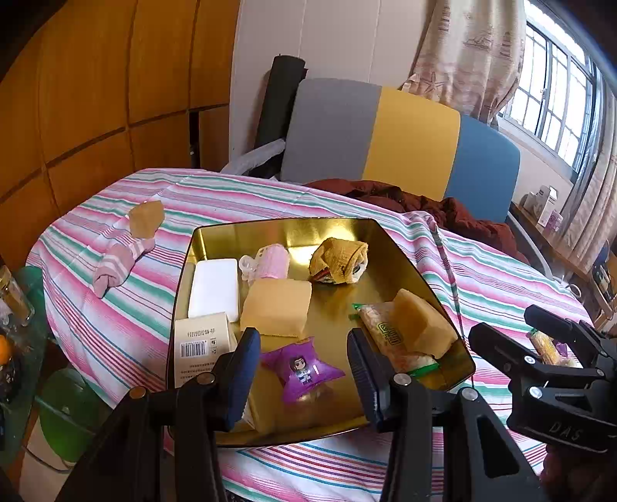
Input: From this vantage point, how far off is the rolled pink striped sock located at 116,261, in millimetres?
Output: 256 millimetres
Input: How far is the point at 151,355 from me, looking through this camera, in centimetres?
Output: 20.5 centimetres
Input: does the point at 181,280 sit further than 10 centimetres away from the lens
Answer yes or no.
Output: yes
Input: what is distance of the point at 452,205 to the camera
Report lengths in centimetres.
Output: 72.8 centimetres
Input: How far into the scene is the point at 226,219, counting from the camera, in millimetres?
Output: 415 millimetres
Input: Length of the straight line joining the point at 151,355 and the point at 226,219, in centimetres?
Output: 28.0 centimetres
